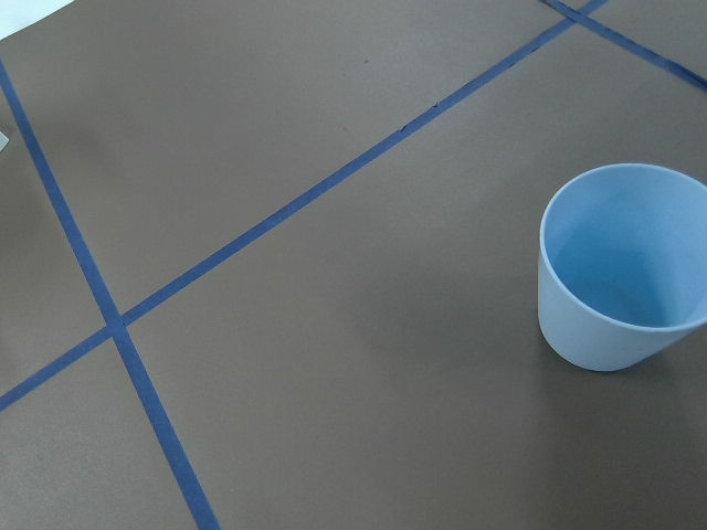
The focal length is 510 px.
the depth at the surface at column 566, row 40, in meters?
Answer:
Close to 0.380 m.
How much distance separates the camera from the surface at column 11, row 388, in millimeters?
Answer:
The camera is 321 mm from the surface at column 11, row 388.
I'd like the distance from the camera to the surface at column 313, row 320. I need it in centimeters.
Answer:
About 30.6 cm from the camera.
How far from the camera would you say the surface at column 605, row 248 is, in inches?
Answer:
I'd estimate 10.1 in.
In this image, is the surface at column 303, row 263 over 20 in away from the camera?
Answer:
No.
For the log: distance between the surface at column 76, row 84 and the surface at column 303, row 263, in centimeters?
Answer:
The distance is about 30.7 cm.
